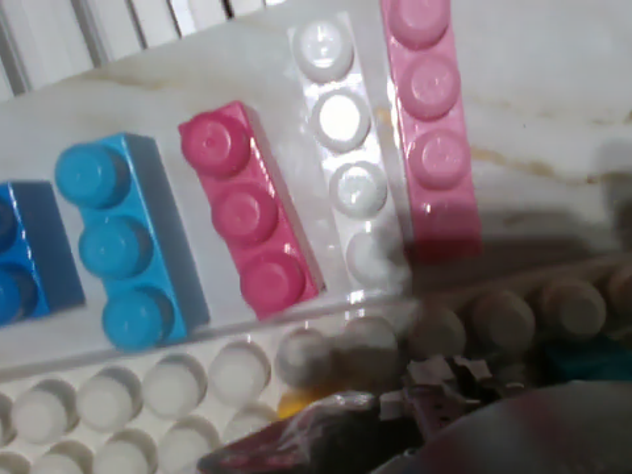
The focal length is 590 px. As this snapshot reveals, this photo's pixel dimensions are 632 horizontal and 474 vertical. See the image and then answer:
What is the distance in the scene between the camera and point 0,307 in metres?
0.267

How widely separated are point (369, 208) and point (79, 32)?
175 millimetres

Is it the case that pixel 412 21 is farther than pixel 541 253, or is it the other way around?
pixel 541 253

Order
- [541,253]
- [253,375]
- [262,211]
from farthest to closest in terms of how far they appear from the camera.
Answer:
[541,253] → [253,375] → [262,211]

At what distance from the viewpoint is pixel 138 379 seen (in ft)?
0.973

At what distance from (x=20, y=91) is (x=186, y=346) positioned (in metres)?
0.157

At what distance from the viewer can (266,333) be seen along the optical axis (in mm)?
293

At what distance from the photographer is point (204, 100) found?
1.010 ft

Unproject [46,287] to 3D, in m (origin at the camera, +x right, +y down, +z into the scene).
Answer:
(-0.126, 0.024, 0.288)

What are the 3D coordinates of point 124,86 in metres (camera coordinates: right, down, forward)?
(-0.097, -0.077, 0.310)

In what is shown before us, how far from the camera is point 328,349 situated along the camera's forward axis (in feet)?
0.916

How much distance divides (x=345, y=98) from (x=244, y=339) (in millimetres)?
125

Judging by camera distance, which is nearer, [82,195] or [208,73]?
[82,195]

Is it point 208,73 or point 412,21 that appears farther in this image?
point 208,73

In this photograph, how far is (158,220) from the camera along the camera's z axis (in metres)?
0.284

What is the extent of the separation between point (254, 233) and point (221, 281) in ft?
0.218

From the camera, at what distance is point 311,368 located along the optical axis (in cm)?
27.7

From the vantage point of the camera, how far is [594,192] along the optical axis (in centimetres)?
29.7

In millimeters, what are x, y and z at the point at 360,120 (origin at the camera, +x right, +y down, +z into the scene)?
(20, -53, 270)

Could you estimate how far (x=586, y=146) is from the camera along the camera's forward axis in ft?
0.969

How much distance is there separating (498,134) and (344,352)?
5.25 inches

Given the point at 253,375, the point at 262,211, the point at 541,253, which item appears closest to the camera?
the point at 262,211
